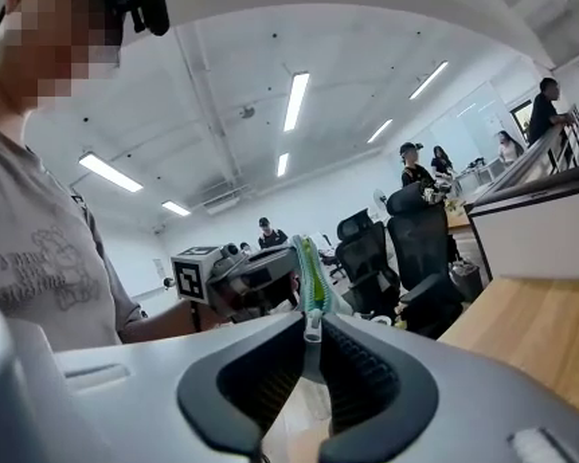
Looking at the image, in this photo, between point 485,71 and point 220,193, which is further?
point 220,193

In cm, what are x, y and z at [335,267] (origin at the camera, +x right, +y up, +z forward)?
(101.9, -82.9, 447.5)

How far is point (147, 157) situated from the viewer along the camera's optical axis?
3134mm

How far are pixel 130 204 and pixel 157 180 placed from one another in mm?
999

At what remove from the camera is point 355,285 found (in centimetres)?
130.3

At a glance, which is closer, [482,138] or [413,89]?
[482,138]

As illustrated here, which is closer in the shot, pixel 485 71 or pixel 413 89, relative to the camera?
pixel 485 71

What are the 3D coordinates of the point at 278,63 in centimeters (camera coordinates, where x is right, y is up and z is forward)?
(-24.3, 259.2, 259.5)

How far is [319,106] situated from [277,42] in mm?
2130

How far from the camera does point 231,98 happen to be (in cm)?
296.1

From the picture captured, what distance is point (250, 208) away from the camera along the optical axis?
585.8cm

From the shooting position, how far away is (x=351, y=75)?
339.5 centimetres

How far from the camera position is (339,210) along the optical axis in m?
5.822

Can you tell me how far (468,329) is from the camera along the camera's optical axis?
0.398 metres

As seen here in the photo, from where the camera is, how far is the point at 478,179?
3180 millimetres

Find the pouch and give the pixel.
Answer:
(308, 270)

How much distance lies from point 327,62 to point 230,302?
4050 millimetres

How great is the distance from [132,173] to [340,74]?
440.7 centimetres
